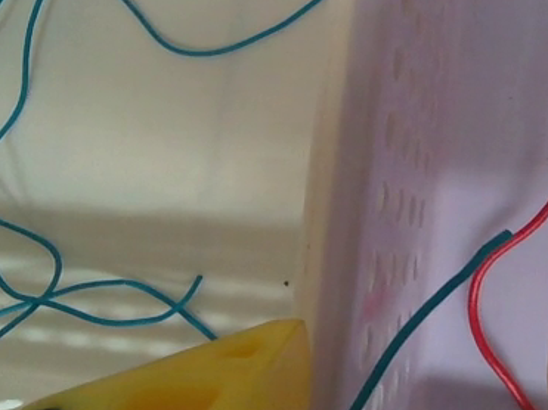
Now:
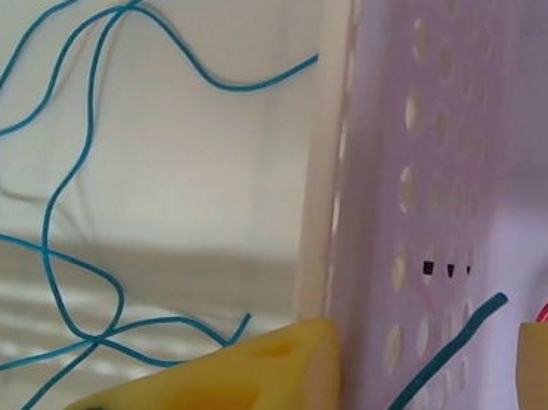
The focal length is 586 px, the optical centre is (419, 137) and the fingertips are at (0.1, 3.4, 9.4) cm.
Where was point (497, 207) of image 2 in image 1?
[442, 169]
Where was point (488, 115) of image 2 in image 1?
[441, 87]
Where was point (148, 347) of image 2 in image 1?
[91, 309]
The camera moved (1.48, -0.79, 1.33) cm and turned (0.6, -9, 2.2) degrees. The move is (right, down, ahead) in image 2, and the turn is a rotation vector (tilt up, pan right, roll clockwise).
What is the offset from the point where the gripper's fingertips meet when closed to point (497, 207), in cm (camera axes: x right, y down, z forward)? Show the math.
Match in image 1: (442, 169)
Lens distortion: small
Corrected for the turn = (442, 169) rotated by (-0.6, 9, -2.2) degrees = (537, 173)
Parallax in x = 537 − 497 = 40 px
Pixels from centre = 537 − 419 = 118 px
Depth = (focal length × move right − pixels from centre × move ahead) ÷ parallax = (586 × 1.48 − 118 × 1.33) ÷ 40 = (867.28 − 156.94) ÷ 40 = 710.34 ÷ 40 = 17.8 cm
Right of the camera = (x − centre x) × depth ÷ focal length = (497 − 419) × 17.8 ÷ 586 = 2.4 cm
Down from the camera = (y − centre y) × depth ÷ focal length = (207 − 137) × 17.8 ÷ 586 = 2.1 cm
Offset = (right, down, depth) − fingertips = (2.4, 2.1, 17.8) − (0.1, 3.4, 9.4) = (2.3, -1.3, 8.4) cm
Between the fingers? no
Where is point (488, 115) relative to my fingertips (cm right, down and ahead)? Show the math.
Match in image 1: (441, 87)
Lens distortion: small
Corrected for the turn = (441, 87) rotated by (-0.6, 9, -2.2) degrees = (533, 90)
Parallax in x = 533 − 488 = 45 px
Pixels from centre = 533 − 419 = 114 px
Depth = (focal length × move right − pixels from centre × move ahead) ÷ parallax = (586 × 1.48 − 114 × 1.33) ÷ 45 = (867.28 − 151.62) ÷ 45 = 715.66 ÷ 45 = 15.9 cm
Right of the camera = (x − centre x) × depth ÷ focal length = (488 − 419) × 15.9 ÷ 586 = 1.9 cm
Down from the camera = (y − centre y) × depth ÷ focal length = (115 − 137) × 15.9 ÷ 586 = -0.6 cm
Offset = (right, down, depth) − fingertips = (1.9, -0.6, 15.9) − (0.1, 3.4, 9.4) = (1.8, -4.0, 6.5) cm
Between the fingers? no
